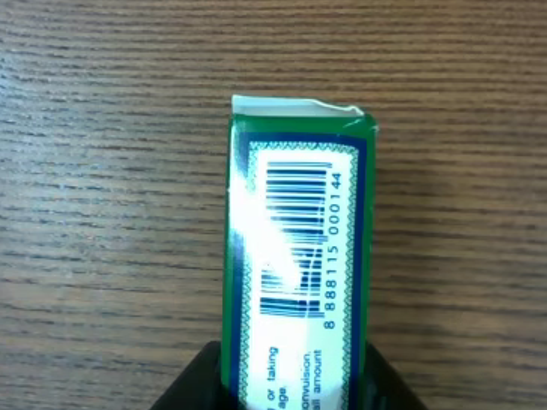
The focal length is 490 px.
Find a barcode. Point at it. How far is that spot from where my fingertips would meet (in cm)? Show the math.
Where the fingertips would meet: at (289, 363), depth ≈ 9.5 cm
Barcode: at (296, 179), depth ≈ 7.4 cm
Forward = object depth - fingertip depth = 7.4 - 9.5 = -2.1 cm
Right of the fingertips ≈ 0.1 cm
Down from the fingertips ≈ -3.6 cm
Total distance = √(forward² + right² + down²) = √((-2.1)² + 0.1² + (-3.6)²) = 4.2 cm
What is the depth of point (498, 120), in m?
0.112
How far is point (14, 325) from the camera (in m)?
0.114
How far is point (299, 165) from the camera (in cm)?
7.4
